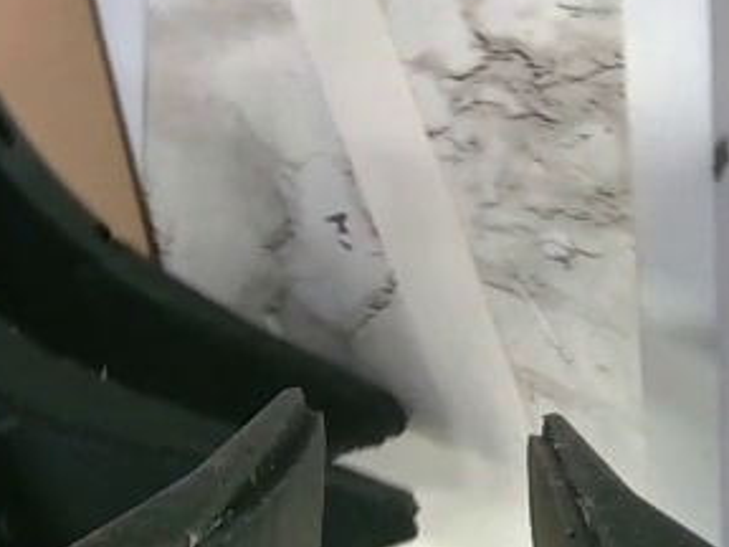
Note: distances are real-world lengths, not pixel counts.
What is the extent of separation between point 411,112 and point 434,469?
0.294 feet

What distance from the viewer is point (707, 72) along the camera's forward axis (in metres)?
0.156

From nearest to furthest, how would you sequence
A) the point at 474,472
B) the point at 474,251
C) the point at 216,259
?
the point at 474,251, the point at 474,472, the point at 216,259

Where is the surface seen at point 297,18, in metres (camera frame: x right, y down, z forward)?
(-0.014, -0.056, 0.224)

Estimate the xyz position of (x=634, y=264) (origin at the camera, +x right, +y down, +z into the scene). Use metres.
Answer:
(0.050, -0.002, 0.181)

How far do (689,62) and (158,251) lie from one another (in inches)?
7.28

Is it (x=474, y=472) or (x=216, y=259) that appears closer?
(x=474, y=472)

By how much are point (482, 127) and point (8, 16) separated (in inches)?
7.08

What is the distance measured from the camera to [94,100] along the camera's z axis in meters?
0.293

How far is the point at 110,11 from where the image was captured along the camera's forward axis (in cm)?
27.4

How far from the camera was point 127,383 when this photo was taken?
0.233 m

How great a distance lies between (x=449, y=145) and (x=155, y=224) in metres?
0.120

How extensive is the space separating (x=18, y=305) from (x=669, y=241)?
13.9cm

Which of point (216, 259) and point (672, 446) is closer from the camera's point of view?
point (672, 446)

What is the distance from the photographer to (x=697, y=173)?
16.5cm

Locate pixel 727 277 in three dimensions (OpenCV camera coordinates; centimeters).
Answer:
(6.3, 0.1, 16.8)

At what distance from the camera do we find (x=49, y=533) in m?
0.193

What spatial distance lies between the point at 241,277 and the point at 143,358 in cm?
5.0

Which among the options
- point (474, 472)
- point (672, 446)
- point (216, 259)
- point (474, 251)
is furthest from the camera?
point (216, 259)

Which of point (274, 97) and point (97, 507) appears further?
point (274, 97)

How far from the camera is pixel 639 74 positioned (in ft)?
0.533

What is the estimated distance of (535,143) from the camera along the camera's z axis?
0.617 ft

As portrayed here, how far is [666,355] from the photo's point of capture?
18.3cm
